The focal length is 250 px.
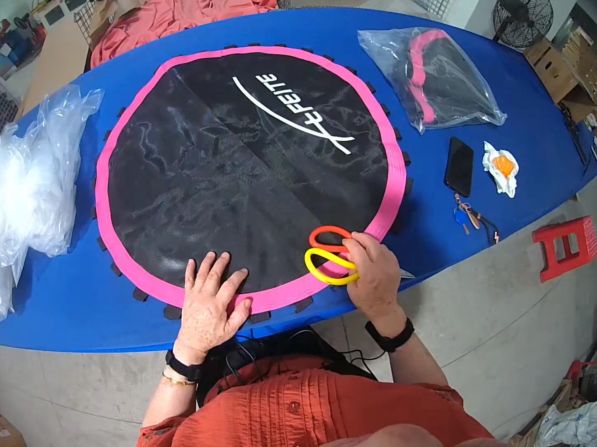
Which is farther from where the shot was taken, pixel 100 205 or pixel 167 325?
pixel 100 205

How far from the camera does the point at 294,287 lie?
43.1 cm

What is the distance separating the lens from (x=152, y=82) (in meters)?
0.558

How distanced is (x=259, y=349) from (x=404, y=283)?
333 mm

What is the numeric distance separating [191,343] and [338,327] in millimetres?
879

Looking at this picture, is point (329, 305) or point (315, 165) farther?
point (315, 165)

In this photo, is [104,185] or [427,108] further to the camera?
[427,108]

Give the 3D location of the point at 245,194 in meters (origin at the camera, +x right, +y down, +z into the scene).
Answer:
(-0.101, -0.055, 0.480)

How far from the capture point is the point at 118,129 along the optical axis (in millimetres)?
514

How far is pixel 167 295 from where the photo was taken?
405mm

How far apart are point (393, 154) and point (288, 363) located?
1.555ft

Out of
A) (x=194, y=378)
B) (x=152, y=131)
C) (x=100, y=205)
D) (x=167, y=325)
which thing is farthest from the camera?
(x=152, y=131)

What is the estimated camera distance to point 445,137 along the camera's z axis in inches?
21.27

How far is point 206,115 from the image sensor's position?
1.751 feet

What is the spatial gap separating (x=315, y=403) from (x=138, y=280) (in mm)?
382

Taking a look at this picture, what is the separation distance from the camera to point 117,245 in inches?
16.79

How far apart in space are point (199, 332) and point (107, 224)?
0.318m

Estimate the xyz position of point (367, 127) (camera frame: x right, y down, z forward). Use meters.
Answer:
(0.159, -0.220, 0.539)

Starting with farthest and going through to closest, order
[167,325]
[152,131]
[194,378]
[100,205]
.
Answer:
[152,131] → [100,205] → [167,325] → [194,378]

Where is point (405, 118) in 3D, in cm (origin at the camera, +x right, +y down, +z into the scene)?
(27.3, -26.4, 56.0)

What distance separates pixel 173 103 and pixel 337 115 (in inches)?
16.33

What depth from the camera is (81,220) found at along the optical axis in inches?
17.26

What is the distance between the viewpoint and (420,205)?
49.4 cm
